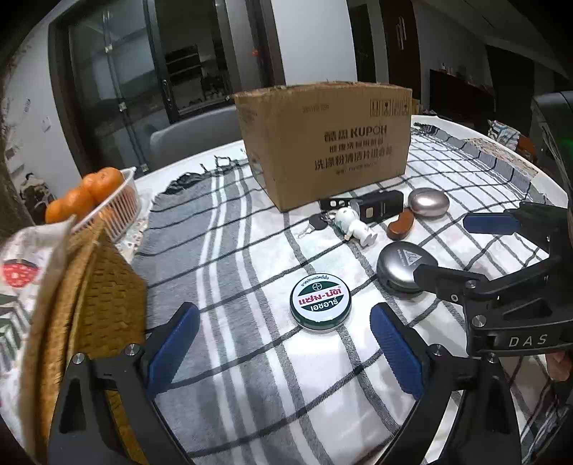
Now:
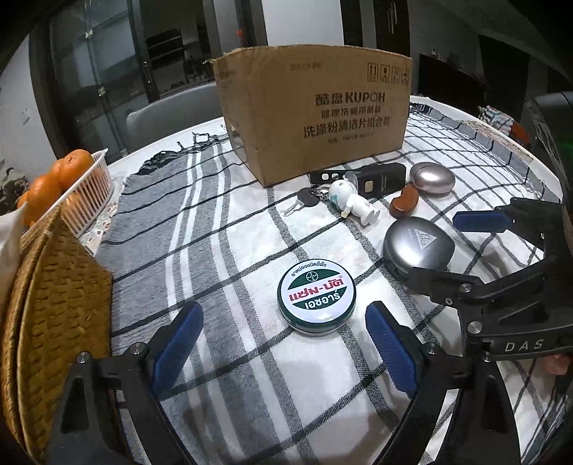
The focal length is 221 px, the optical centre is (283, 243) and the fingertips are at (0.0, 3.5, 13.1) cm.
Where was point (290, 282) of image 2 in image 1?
[299, 291]
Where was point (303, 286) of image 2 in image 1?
[310, 294]
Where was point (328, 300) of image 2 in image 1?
[328, 305]
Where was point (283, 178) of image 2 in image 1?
[297, 204]
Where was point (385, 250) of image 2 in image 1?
[379, 267]
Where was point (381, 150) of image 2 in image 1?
[384, 176]
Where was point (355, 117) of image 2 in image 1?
[360, 149]
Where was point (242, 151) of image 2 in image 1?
[261, 177]
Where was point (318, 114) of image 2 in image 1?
[327, 149]
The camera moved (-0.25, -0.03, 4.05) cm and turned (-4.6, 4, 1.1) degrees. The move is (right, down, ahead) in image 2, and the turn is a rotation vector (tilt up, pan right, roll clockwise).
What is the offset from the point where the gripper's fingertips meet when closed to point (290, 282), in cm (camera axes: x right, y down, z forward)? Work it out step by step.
Match in image 1: (299, 291)
Lens distortion: small
Corrected for the turn = (299, 291) rotated by (4.6, -4, -1.1) degrees = (284, 272)
Disparity in y = 272 − 282 = -10 px
Pixels from centre = 272 − 243 = 29 px
Depth = (focal length × move down − pixels from centre × move ahead) ÷ disparity = (221 × (-0.03) − 29 × 4.05) ÷ (-10) = (-6.63 − 117.45) ÷ (-10) = -124.08 ÷ (-10) = 12.4 cm
Right of the camera = (x − centre x) × depth ÷ focal length = (290 − 283) × 12.4 ÷ 221 = 0.4 cm
Down from the camera = (y − centre y) × depth ÷ focal length = (282 − 243) × 12.4 ÷ 221 = 2.2 cm
Offset = (right, down, depth) − fingertips = (0.4, 2.2, 12.4) − (0.0, 3.5, 13.1) = (0.4, -1.3, -0.7) cm
If I closed now, would that point be between the fingertips? maybe
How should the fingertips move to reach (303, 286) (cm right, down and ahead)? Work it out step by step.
Match in image 1: (310, 294)
Lens distortion: small
Corrected for the turn = (310, 294) rotated by (4.6, -4, -1.1) degrees = (295, 275)
Disparity in y = 275 − 286 = -11 px
Pixels from centre = 275 − 243 = 32 px
Depth = (focal length × move down − pixels from centre × move ahead) ÷ disparity = (221 × (-0.03) − 32 × 4.05) ÷ (-11) = (-6.63 − 129.6) ÷ (-11) = -136.23 ÷ (-11) = 12.4 cm
Right of the camera = (x − centre x) × depth ÷ focal length = (303 − 283) × 12.4 ÷ 221 = 1.1 cm
Down from the camera = (y − centre y) × depth ÷ focal length = (286 − 243) × 12.4 ÷ 221 = 2.4 cm
Offset = (right, down, depth) − fingertips = (1.1, 2.4, 12.4) − (0.0, 3.5, 13.1) = (1.1, -1.1, -0.7) cm
If I closed now, would that point be between the fingertips? maybe
